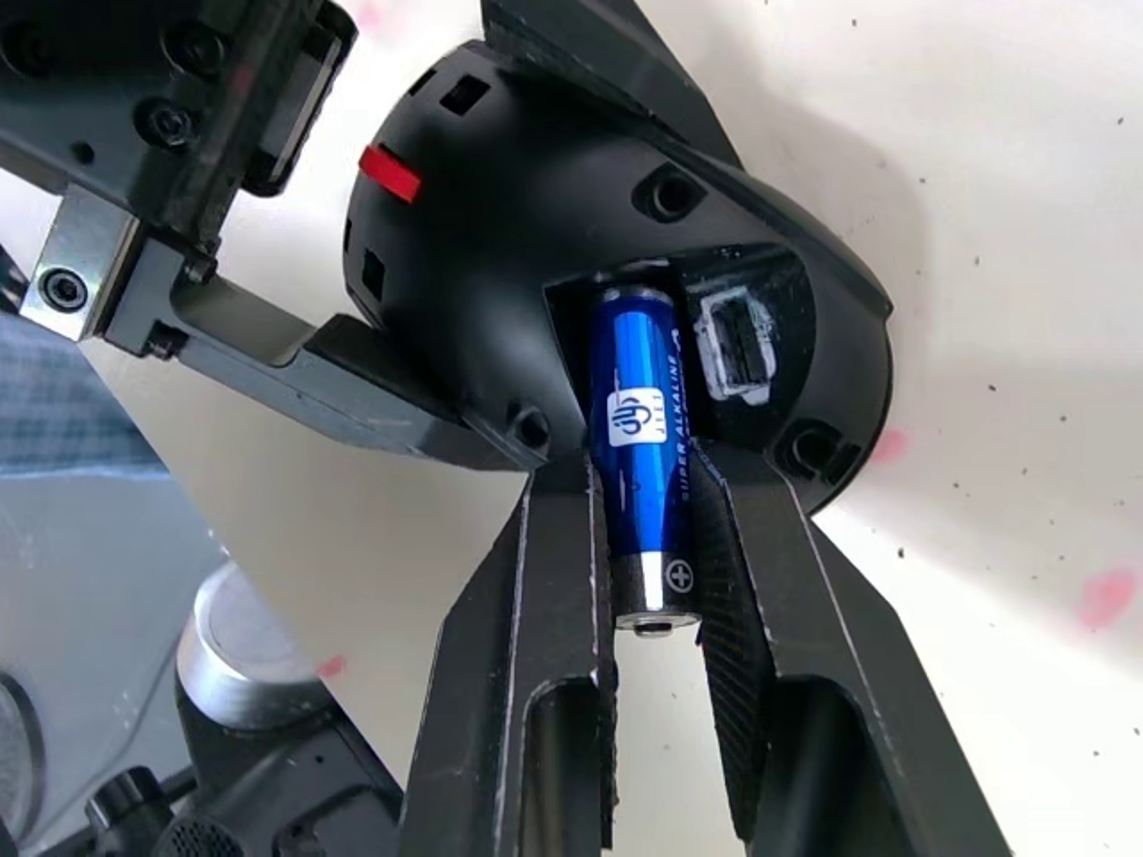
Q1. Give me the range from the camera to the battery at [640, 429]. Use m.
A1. 0.096m.

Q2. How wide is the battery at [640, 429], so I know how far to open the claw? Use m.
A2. 0.013m.

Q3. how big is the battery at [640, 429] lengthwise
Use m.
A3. 0.049m.

